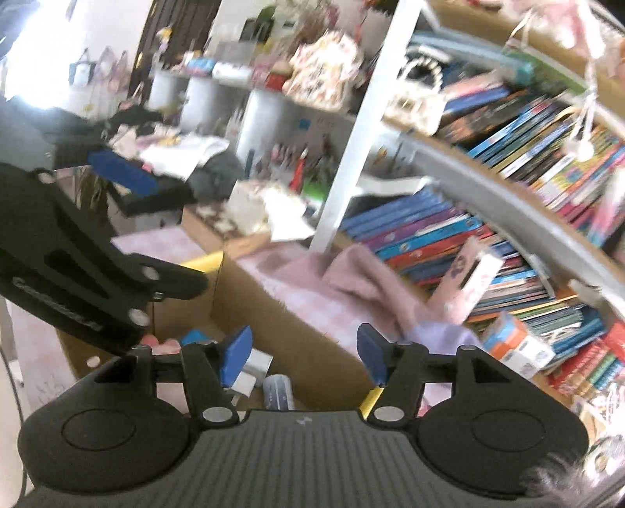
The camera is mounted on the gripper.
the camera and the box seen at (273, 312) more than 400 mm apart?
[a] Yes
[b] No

b

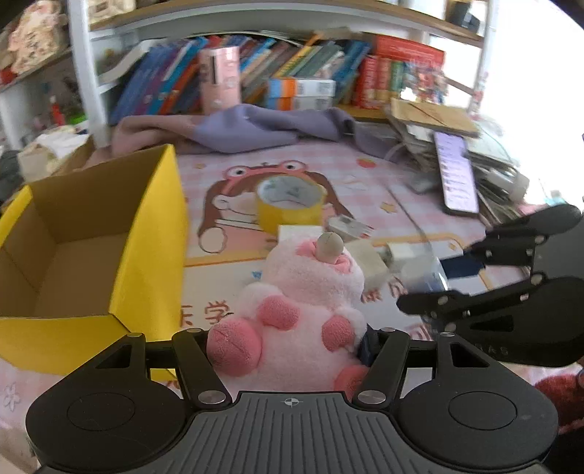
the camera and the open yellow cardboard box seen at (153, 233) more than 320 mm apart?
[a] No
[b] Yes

a

